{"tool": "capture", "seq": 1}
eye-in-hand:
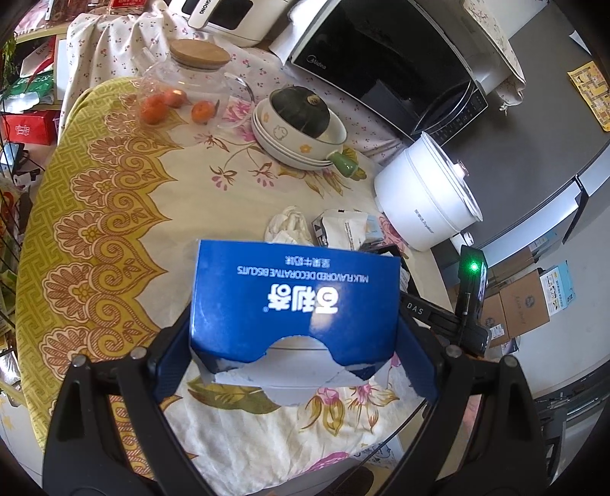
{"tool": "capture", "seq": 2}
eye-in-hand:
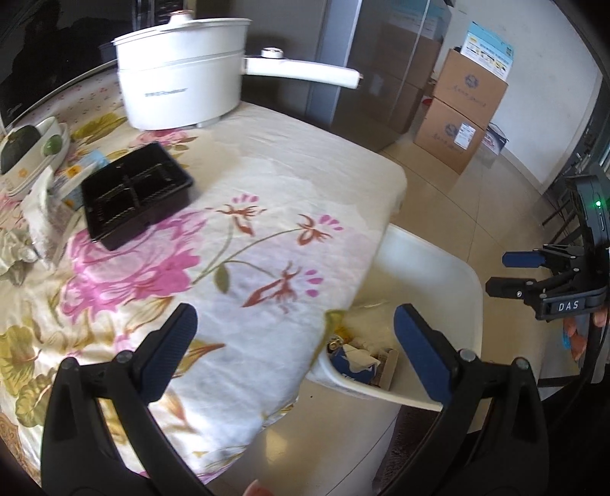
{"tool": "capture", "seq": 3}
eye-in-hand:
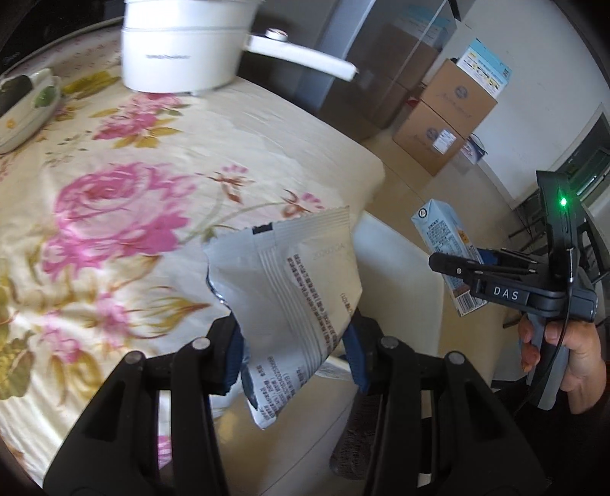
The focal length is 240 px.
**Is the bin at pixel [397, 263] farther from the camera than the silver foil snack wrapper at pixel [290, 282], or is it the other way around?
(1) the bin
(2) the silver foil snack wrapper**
1

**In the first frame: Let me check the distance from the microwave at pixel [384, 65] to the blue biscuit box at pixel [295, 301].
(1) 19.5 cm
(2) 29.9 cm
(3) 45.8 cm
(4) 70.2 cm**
3

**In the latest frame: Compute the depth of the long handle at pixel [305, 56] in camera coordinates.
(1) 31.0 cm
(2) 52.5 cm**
1

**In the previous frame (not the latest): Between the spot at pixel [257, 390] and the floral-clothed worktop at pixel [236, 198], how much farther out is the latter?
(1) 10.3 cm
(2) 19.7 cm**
1

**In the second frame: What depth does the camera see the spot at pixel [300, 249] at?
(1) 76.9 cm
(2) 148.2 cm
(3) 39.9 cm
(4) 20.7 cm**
4

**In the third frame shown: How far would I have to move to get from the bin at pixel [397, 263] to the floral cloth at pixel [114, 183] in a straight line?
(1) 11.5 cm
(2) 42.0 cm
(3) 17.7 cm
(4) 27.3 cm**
2

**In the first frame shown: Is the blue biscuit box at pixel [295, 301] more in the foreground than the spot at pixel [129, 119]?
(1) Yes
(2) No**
1

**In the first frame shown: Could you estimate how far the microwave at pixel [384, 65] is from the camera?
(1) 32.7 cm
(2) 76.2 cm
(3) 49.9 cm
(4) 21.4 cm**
1

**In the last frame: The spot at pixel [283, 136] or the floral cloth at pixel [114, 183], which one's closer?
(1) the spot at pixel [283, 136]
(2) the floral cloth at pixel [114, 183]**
2

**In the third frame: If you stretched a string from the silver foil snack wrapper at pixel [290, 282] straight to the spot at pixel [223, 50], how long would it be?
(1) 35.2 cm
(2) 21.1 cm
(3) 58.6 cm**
1

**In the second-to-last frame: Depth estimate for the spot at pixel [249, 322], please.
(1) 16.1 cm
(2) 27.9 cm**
1

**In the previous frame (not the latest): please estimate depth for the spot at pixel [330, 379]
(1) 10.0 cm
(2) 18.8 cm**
2

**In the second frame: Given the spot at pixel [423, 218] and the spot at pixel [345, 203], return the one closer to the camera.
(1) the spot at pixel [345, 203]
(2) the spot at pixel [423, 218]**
1

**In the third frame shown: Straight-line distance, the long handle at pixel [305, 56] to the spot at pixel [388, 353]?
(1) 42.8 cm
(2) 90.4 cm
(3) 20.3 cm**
1

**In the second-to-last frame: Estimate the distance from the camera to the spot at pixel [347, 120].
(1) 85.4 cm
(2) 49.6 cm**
2

